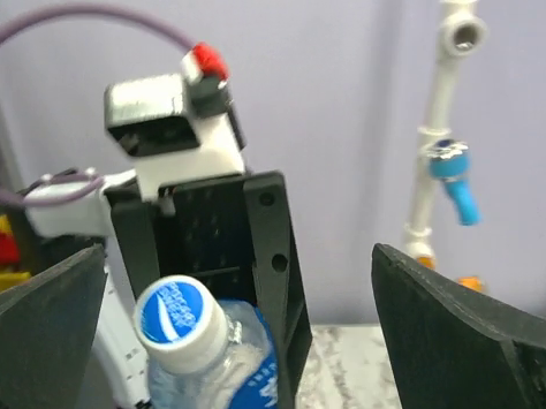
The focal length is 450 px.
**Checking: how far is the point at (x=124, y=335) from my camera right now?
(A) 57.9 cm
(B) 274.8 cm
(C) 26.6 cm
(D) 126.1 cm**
A

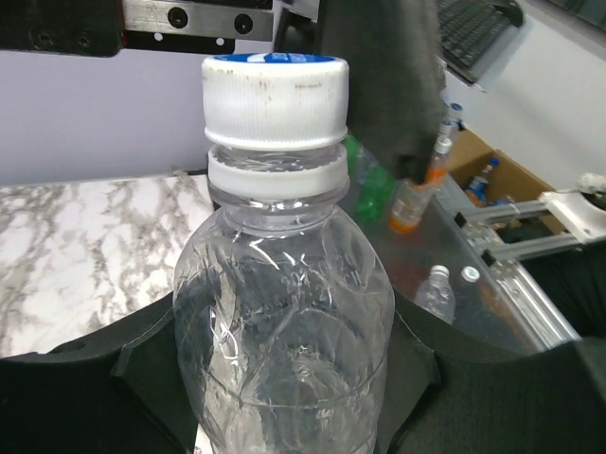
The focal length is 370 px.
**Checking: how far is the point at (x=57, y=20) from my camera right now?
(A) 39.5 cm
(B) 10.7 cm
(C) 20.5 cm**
B

